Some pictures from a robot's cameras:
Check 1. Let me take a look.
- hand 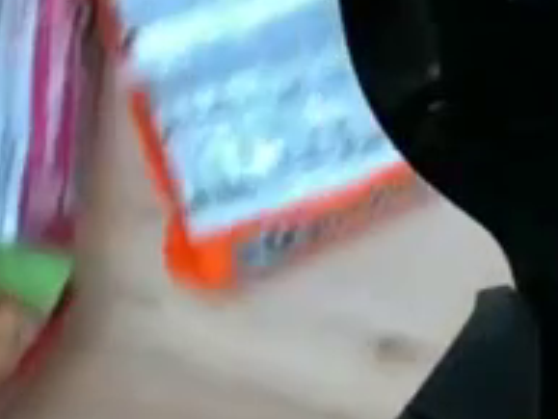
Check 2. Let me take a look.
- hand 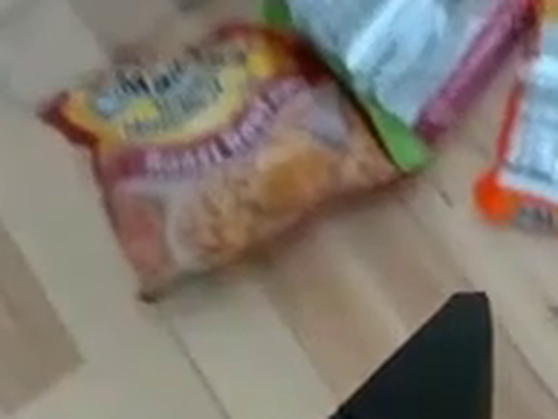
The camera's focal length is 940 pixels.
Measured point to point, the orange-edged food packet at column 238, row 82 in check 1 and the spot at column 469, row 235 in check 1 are 81 millimeters apart.
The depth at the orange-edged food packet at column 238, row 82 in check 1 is 273 millimeters.
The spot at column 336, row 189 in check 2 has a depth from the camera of 421 millimeters.
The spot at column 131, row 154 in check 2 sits 428 millimeters from the camera.
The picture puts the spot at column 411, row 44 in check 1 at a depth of 93 millimeters.
